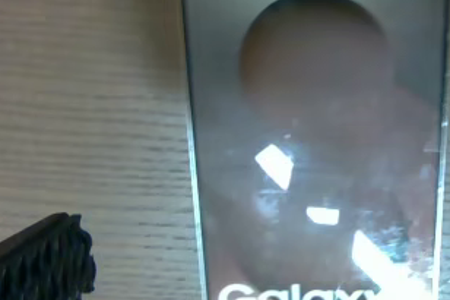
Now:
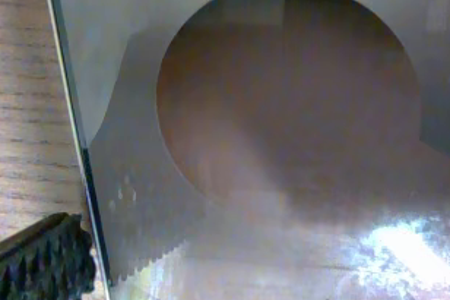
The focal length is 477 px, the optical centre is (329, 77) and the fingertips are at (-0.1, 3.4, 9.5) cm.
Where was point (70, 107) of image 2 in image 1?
[186, 71]
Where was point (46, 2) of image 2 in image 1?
[175, 7]
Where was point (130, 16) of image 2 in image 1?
[226, 13]
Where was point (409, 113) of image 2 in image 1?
[387, 68]
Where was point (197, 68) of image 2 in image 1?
[264, 42]
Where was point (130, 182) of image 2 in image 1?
[214, 119]
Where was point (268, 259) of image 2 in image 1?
[301, 165]
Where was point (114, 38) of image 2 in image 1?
[217, 26]
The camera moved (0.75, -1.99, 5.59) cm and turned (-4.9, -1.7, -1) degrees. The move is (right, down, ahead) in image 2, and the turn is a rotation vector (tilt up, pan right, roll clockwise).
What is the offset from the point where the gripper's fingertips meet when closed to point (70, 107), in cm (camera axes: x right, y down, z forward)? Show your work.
Match in image 1: (186, 71)
Lens distortion: small
Without the rotation = (186, 71) rotated by (4.9, 1.7, 1) degrees = (201, 28)
Disparity in x = 201 - 70 = 131 px
Pixels from centre = 201 - 329 = -128 px
Depth = (focal length · move right - pixels from centre · move ahead) / disparity = (477 · 0.75 - (-128) · 5.59) / 131 = (357.75 - (-715.52)) / 131 = 1073.27 / 131 = 8.2 cm
Right of the camera = (x - centre x) · depth / focal length = (70 - 329) · 8.2 / 477 = -4.5 cm
Down from the camera = (y - centre y) · depth / focal length = (107 - 77) · 8.2 / 477 = 0.5 cm
From the fingertips = (right, down, depth) - fingertips = (-4.5, 0.5, 8.2) - (-0.1, 3.4, 9.5) = (-4.4, -2.9, -1.3) cm
Is that point where the fingertips would close? no
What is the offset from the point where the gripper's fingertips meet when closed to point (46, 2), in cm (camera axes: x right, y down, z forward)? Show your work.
Match in image 1: (175, 7)
Lens distortion: small
Without the rotation = (175, 7) rotated by (4.9, 1.7, 1) degrees = (190, -37)
Disparity in x = 190 - 46 = 144 px
Pixels from centre = 190 - 329 = -139 px
Depth = (focal length · move right - pixels from centre · move ahead) / disparity = (477 · 0.75 - (-139) · 5.59) / 144 = (357.75 - (-777.01)) / 144 = 1134.76 / 144 = 7.9 cm
Right of the camera = (x - centre x) · depth / focal length = (46 - 329) · 7.9 / 477 = -4.7 cm
Down from the camera = (y - centre y) · depth / focal length = (2 - 77) · 7.9 / 477 = -1.2 cm
From the fingertips = (right, down, depth) - fingertips = (-4.7, -1.2, 7.9) - (-0.1, 3.4, 9.5) = (-4.6, -4.6, -1.6) cm
Is that point where the fingertips would close? no
